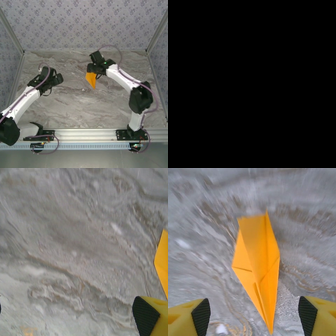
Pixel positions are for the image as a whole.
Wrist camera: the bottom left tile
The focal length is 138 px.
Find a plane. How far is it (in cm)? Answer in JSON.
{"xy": [166, 266], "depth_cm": 31.0}
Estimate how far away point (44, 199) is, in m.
0.273
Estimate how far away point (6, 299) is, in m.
0.222
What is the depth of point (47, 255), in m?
0.252
